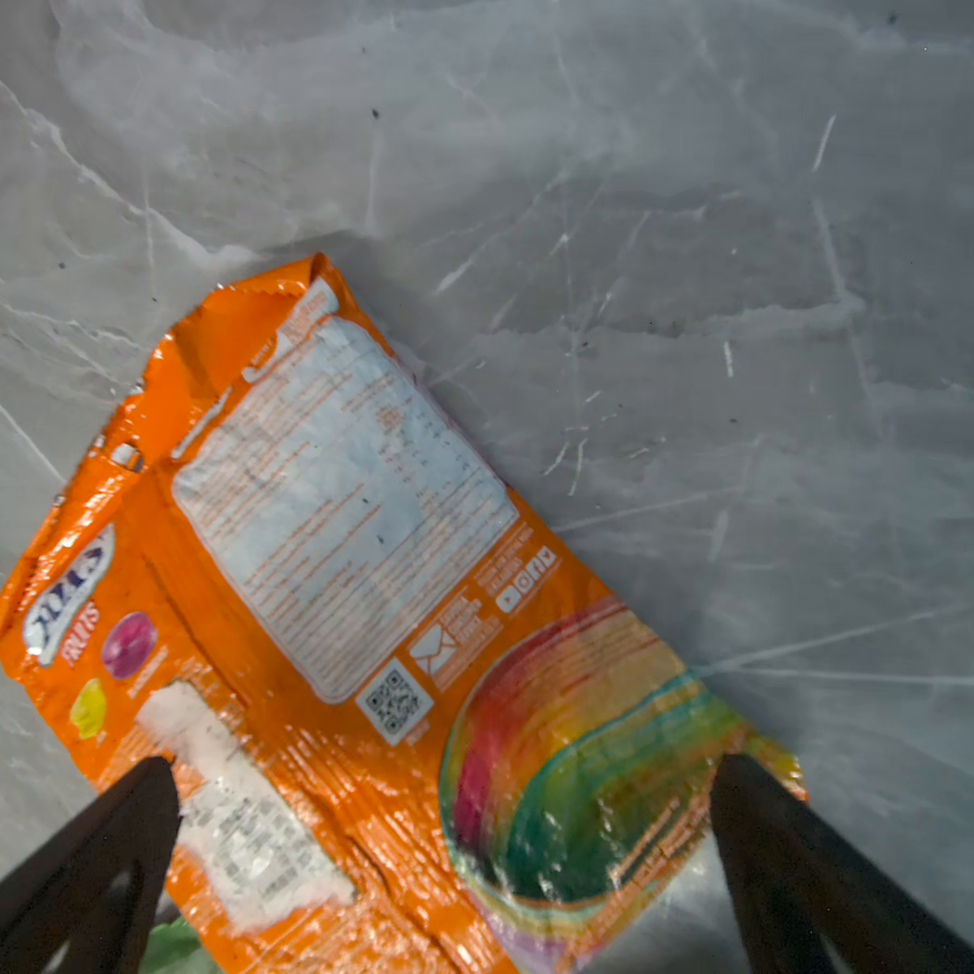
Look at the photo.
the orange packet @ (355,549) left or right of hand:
left
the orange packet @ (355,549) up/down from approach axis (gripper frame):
up: 2.2 cm
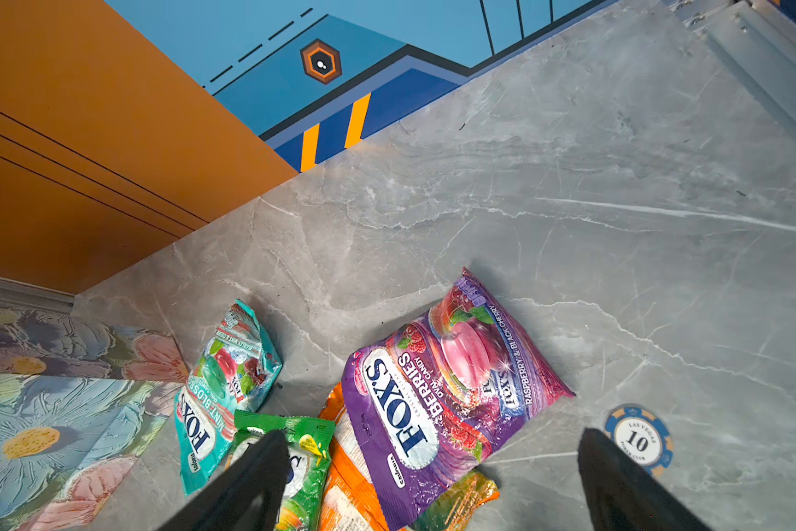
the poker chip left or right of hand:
right
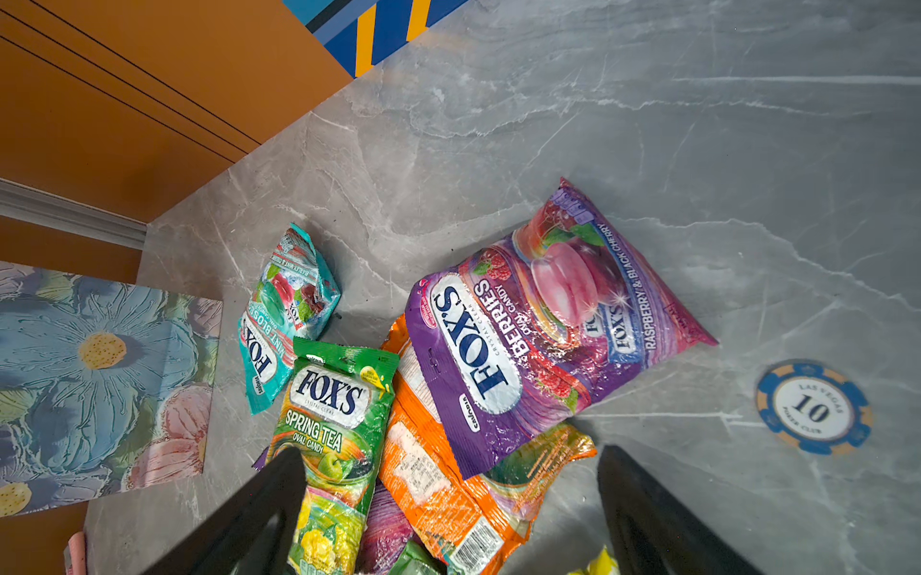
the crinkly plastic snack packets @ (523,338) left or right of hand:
right
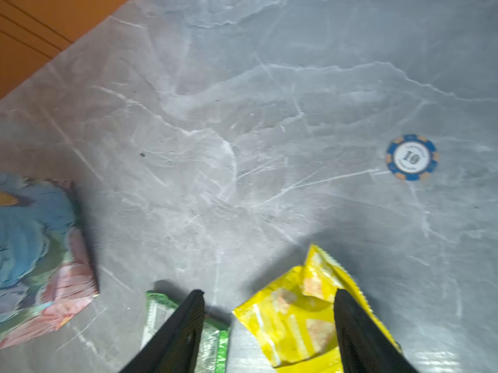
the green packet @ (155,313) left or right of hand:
left
